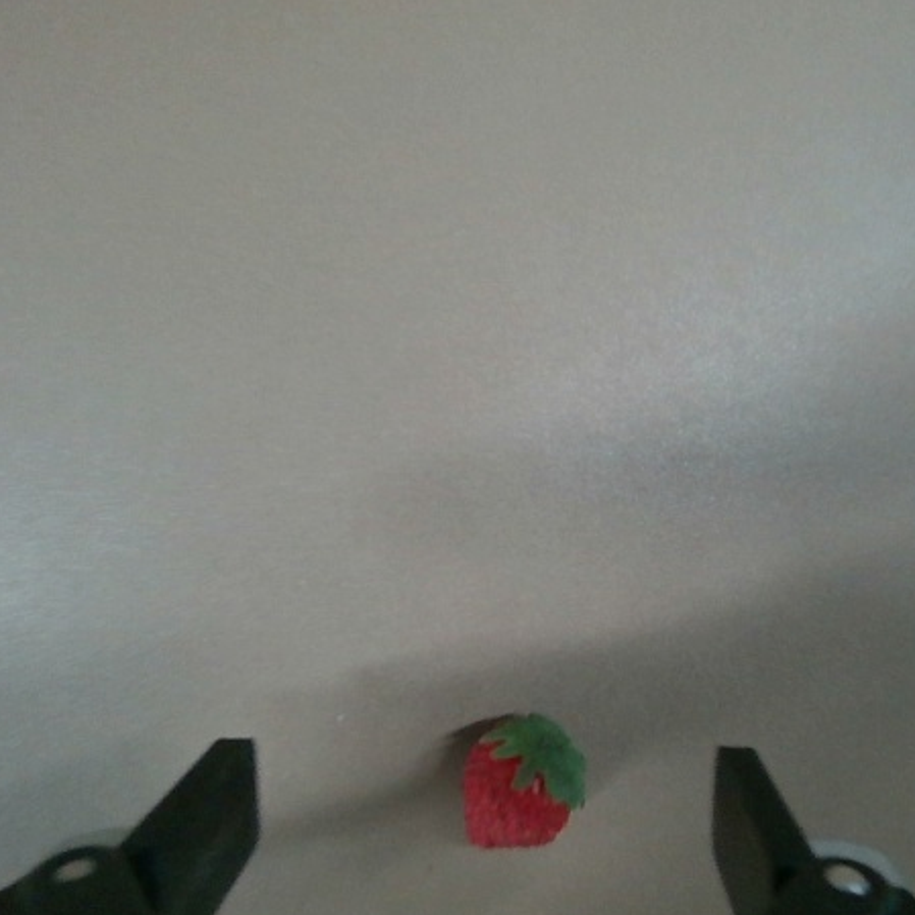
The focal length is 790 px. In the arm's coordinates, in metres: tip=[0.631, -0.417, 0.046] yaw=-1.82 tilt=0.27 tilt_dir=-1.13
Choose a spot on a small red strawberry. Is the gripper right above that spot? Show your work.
Small red strawberry: at (522, 781)
Going straight down, the gripper lands at: (463, 748)
Error right in the picture ≈ 0.013 m
Error up in the picture ≈ -0.006 m
Picture right, in the arm's axes = (cos(yaw), sin(yaw)) = (cos(-1.82), sin(-1.82)) = (-0.247, -0.969)
Picture up, in the arm's axes = (-sin(yaw), cos(yaw)) = (0.969, -0.247)
Move = error right · picture right + error up · picture up = 0.013 · (-0.247, -0.969) + (-0.006) · (0.969, -0.247) = (-0.009, -0.011) m
New position = tip + move = (0.631, -0.417) + (-0.009, -0.011) = (0.622, -0.428) m
Distance to move = √((-0.009)² + (-0.011)²) = 0.014 m
Lined up (within 0.02 m)? 0.014 < 0.02, so yes
